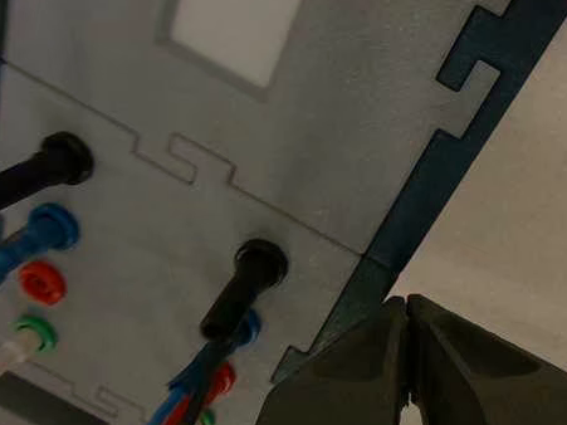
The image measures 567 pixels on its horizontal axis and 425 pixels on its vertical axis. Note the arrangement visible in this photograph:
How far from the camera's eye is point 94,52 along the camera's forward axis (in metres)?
0.128

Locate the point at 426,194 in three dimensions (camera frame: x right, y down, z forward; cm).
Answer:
(3.1, -0.4, 11.4)

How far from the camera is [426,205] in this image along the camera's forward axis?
115 millimetres

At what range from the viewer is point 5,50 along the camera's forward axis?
5.37 inches

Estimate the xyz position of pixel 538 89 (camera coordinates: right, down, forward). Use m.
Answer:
(0.089, -0.043, 0.177)

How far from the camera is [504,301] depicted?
0.705 feet

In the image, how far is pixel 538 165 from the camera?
7.36 inches

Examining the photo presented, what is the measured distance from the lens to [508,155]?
19.0 centimetres

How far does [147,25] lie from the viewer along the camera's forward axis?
0.121 meters

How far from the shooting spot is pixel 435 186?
11.3 centimetres

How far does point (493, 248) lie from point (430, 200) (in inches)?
4.28

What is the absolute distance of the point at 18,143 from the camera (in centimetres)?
14.7

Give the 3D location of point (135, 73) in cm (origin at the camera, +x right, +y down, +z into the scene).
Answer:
(-3.2, -3.1, 12.7)
